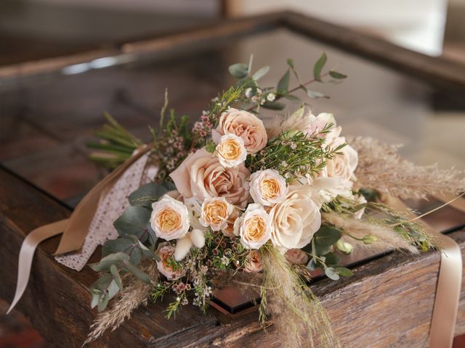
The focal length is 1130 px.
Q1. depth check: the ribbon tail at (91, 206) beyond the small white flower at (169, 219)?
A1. yes

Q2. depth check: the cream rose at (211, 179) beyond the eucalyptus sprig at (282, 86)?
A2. no

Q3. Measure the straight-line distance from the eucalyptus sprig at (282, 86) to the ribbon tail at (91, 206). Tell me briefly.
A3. Best guess: 1.0 feet.

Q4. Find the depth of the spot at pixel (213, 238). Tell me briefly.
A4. Maybe 4.4 feet.

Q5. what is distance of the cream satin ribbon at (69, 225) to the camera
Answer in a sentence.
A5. It's about 4.9 feet away.

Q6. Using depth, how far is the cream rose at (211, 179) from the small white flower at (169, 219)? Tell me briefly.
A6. approx 0.2 feet

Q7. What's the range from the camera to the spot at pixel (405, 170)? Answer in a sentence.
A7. I'd say 4.8 feet.

